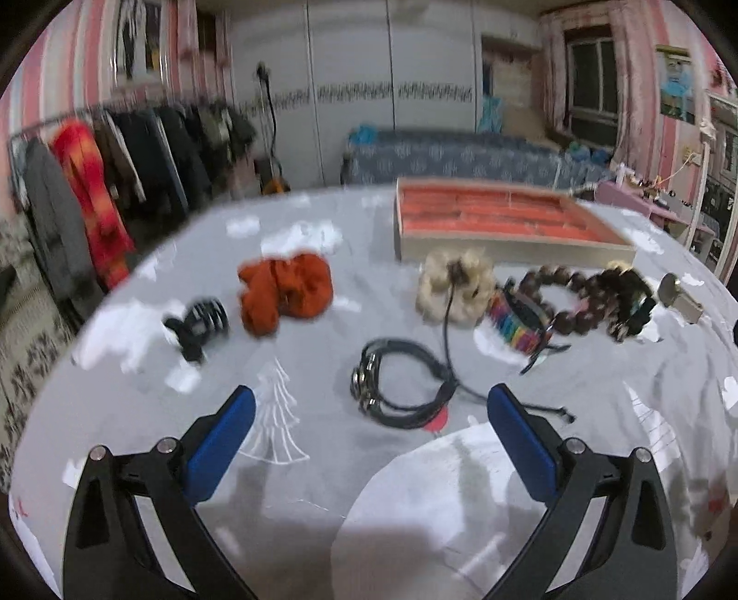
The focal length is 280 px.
Prompt: Tell me how far into the scene the bed at pixel (323,485) sits, measured from the camera. (Unit: cm) Roughly is fine.
Response: 13

Prompt: Estimate how far the spot at (231,178) lies from the bed at pixel (323,485) in the physical scene. (Unit: cm) Roughly is fine.
Response: 288

Prompt: Depth estimate for the spot at (521,461), please. (Unit: cm) Roughly is fine.
Response: 7

Prompt: Where along the depth axis is the spot at (286,97), counting from the camera? (Unit: cm) Roughly is fine.
Response: 266

Prompt: Tell me the distance between the camera and the spot at (231,178). (Unit: cm) Roughly is fine.
Response: 233

Prompt: How far from the camera would you say the spot at (161,391) is? (Unit: cm) Roughly is fine.
Response: 18

Prompt: How much distance separates the camera from the spot at (539,362)? (Unit: cm) Roughly is fine.
Response: 18

Prompt: Distance of the spot at (168,126) from the lens? (Unit: cm) Roughly is fine.
Response: 113

